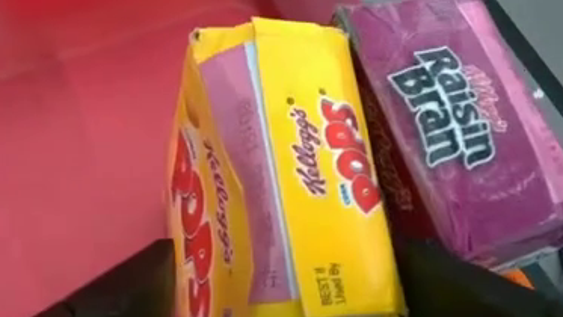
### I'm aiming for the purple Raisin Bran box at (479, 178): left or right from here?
Right.

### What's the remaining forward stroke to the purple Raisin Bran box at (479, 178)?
7 millimetres.

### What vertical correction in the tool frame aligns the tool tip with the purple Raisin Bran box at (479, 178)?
17 millimetres up.

